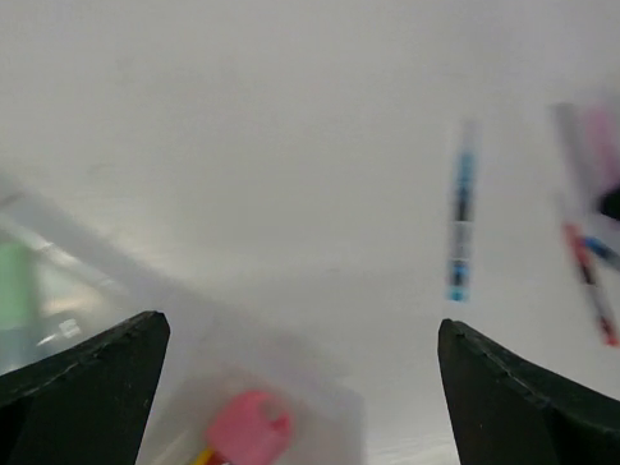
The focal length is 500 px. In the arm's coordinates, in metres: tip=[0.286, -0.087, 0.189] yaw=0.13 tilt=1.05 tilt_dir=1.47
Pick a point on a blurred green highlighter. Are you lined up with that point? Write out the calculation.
Blurred green highlighter: pixel (7, 286)
Spot straight below the gripper: (202, 330)
Offset right in the image ~ -0.109 m
Offset up in the image ~ 0.022 m
Image right, in the arm's axes = (cos(yaw), sin(yaw)) = (cos(0.13), sin(0.13)) = (0.992, 0.130)
Image up, in the arm's axes = (-sin(yaw), cos(yaw)) = (-0.130, 0.992)
Move = offset right * image right + offset up * image up = -0.109 * (0.992, 0.130) + 0.022 * (-0.130, 0.992) = (-0.111, 0.008) m
Target = tip + move = (0.286, -0.087) + (-0.111, 0.008) = (0.175, -0.079) m
Distance to move = sqrt((-0.111)**2 + 0.008**2) = 0.111 m
Lined up (within 0.02 m)? 0.111 >= 0.02, so no
